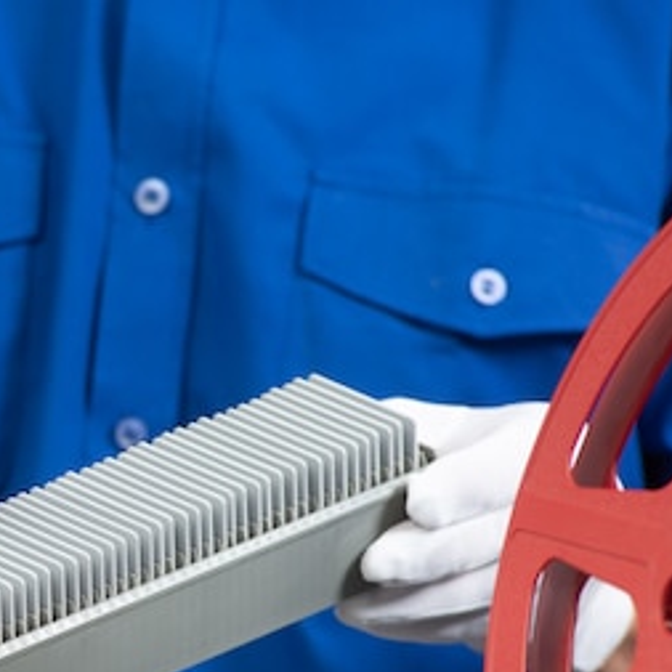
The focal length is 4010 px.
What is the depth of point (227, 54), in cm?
186.3
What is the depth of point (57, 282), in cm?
187.4
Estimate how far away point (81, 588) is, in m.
1.310
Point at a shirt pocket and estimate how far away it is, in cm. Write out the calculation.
Position in the image: (468, 256)
Edges: (301, 240), (622, 269)
Size in the image = sqrt((622 - 301)^2 + (269 - 240)^2) = 322 px
True size: about 15.1 cm
Depth = focal length * true size / size in the image = 4010 * 15.1 / 322 = 188.0 cm
